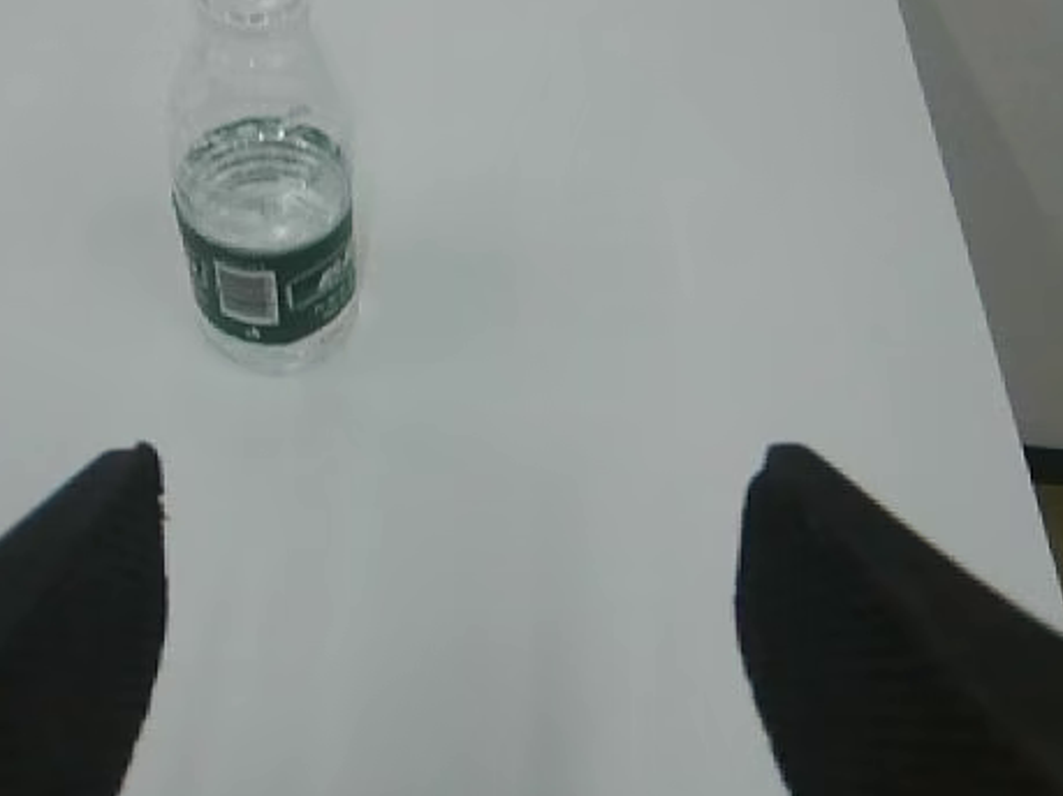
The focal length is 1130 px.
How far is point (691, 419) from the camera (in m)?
0.434
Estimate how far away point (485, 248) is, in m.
0.478
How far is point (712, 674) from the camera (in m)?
0.374
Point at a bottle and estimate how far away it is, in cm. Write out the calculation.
Pixel: (260, 121)
Endpoints: (170, 152), (348, 142)
Size in the image = √((348 - 170)² + (152 - 142)²) = 178 px
Physical size ≈ 5.6 cm
Depth = focal length · physical size / size in the image = 1130 · 5.6 / 178 = 35.6 cm
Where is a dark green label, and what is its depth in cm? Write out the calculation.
Pixel: (276, 299)
Endpoints: (190, 273), (354, 279)
Size in the image = √((354 - 190)² + (279 - 273)²) = 164 px
Physical size ≈ 5.7 cm
Depth = focal length · physical size / size in the image = 1130 · 5.7 / 164 = 39.3 cm
